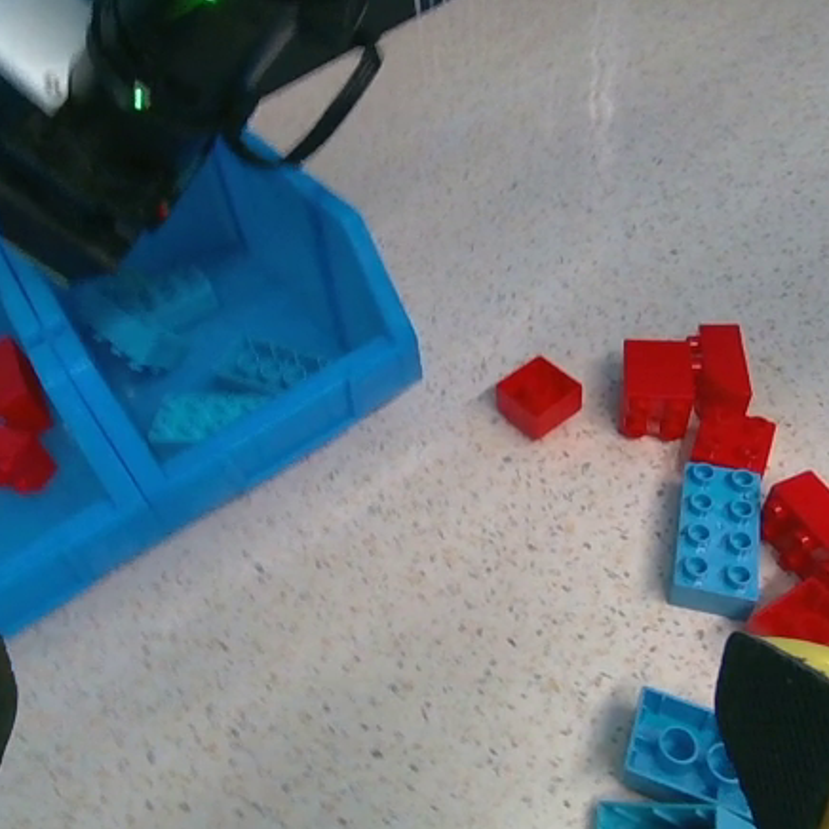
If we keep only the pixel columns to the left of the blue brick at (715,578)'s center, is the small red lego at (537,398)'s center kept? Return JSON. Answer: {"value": "yes"}
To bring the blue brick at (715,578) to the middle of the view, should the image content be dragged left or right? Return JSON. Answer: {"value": "left"}
